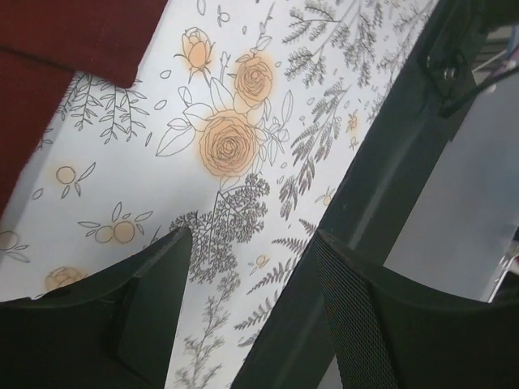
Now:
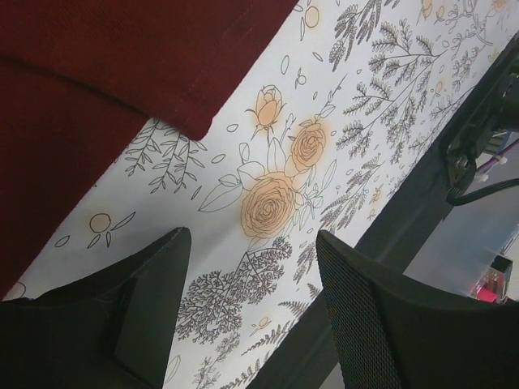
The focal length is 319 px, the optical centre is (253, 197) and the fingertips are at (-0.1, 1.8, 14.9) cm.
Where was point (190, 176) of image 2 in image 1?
[137, 124]
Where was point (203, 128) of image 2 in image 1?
[129, 76]
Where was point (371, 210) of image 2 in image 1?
[352, 138]
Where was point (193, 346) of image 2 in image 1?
[191, 285]
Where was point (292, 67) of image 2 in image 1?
[210, 7]
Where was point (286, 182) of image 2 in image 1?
[240, 119]
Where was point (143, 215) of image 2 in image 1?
[103, 165]
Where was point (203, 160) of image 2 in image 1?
[146, 108]
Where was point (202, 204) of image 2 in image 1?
[158, 149]
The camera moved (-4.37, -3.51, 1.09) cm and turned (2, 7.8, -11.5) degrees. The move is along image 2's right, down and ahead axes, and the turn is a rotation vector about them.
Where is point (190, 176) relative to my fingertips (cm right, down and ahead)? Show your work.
In image 1: (137, 124)
Lens distortion: small
With the camera's turn undone = (137, 124) rotated by (-2, -7.8, 11.5) degrees = (104, 105)
Disparity in x = 104 - 190 = -86 px
Pixels from centre = 104 - 253 = -149 px
Depth = (focal length × move right - pixels from centre × move ahead) / disparity = (319 × (-4.37) - (-149) × 1.09) / (-86) = (-1394.03 - (-162.41)) / (-86) = -1231.62 / (-86) = 14.3 cm
Right of the camera = (x - centre x) × depth / focal length = (190 - 253) × 14.3 / 319 = -2.8 cm
Down from the camera = (y - centre y) × depth / focal length = (176 - 197) × 14.3 / 319 = -0.9 cm
Offset = (right, down, depth) - fingertips = (-2.8, -0.9, 14.3) - (-0.1, 1.8, 14.9) = (-2.7, -2.7, -0.6) cm
If I closed now, would that point be between the fingertips? no
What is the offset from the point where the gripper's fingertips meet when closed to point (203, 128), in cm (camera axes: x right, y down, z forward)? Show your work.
In image 1: (129, 76)
Lens distortion: small
With the camera's turn undone = (129, 76) rotated by (-2, -7.8, 11.5) degrees = (106, 54)
Disparity in x = 106 - 203 = -97 px
Pixels from centre = 106 - 253 = -147 px
Depth = (focal length × move right - pixels from centre × move ahead) / disparity = (319 × (-4.37) - (-147) × 1.09) / (-97) = (-1394.03 - (-160.23)) / (-97) = -1233.8 / (-97) = 12.7 cm
Right of the camera = (x - centre x) × depth / focal length = (203 - 253) × 12.7 / 319 = -2.0 cm
Down from the camera = (y - centre y) × depth / focal length = (128 - 197) × 12.7 / 319 = -2.7 cm
Offset = (right, down, depth) - fingertips = (-2.0, -2.7, 12.7) - (-0.1, 1.8, 14.9) = (-1.9, -4.5, -2.2) cm
If I closed now, would that point be between the fingertips? no
